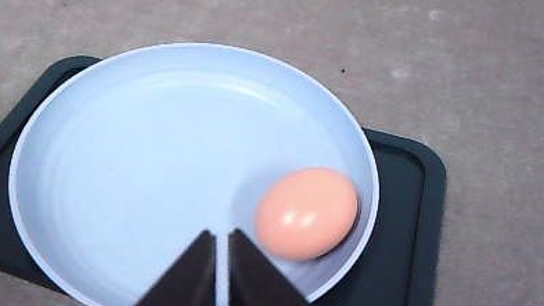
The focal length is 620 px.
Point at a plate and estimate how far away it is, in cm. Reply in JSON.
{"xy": [159, 147], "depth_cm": 38.0}
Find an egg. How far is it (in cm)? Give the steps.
Pixel: (307, 211)
Edges: (256, 213), (357, 213)
Apparent size = 357 - 256 = 101 px
Real size: about 5.1 cm
Depth = focal length * real size / apparent size = 620 * 5.1 / 101 = 31.3 cm
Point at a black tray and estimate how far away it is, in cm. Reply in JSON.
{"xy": [381, 303], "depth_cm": 31.7}
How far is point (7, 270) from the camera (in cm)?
32.5
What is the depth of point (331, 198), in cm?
31.4
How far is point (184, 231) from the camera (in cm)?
34.1
